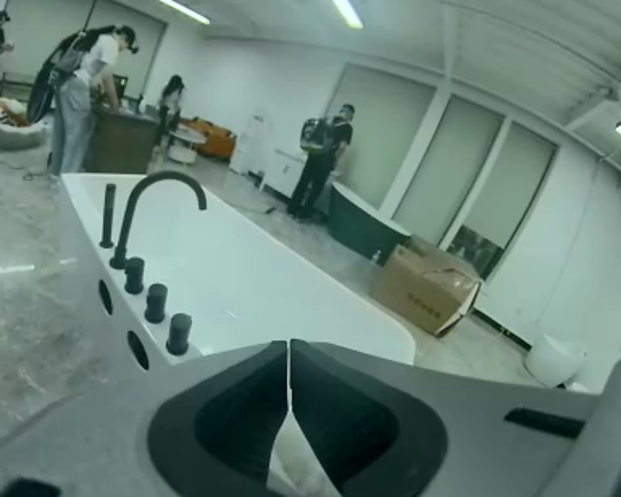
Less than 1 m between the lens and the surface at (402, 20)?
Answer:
No.
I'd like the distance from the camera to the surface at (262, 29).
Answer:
About 3.53 m.
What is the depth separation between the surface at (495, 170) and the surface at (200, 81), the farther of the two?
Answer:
About 1.61 m.
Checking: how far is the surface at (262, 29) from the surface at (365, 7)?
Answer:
About 2.49 m.
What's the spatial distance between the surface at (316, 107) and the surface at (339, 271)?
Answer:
About 2.76 m.
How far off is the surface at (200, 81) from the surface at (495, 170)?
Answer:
About 5.92 m.
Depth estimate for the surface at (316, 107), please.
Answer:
About 3.59 m.
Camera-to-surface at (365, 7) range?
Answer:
About 2.12 m.
